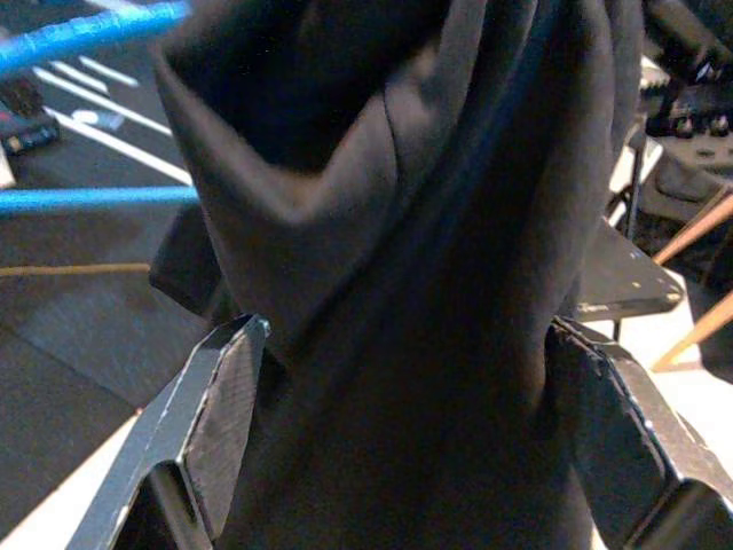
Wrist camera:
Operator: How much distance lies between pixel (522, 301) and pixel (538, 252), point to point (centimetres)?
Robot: 1.2 cm
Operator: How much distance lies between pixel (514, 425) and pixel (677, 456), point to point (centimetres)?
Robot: 4.0 cm
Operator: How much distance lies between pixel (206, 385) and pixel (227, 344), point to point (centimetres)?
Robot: 1.2 cm
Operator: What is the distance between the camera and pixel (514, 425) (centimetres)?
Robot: 10.2 cm
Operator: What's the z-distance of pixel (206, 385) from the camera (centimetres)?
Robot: 7.8 cm
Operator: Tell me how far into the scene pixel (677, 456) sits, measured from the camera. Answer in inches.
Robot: 2.6 in
